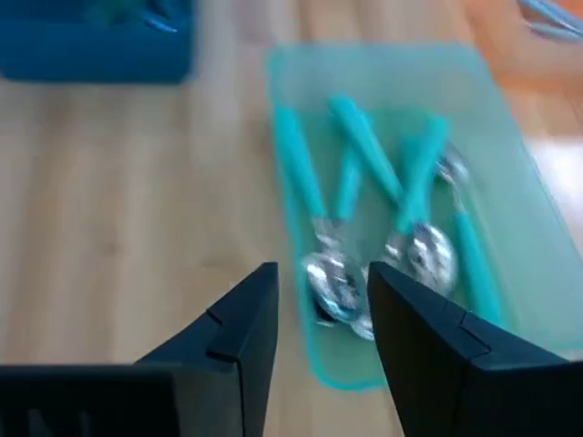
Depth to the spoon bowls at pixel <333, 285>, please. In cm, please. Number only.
26.8
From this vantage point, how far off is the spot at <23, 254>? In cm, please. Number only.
27.6
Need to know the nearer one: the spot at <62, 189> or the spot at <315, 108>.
spot at <62, 189>
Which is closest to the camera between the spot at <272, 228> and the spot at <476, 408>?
spot at <476, 408>
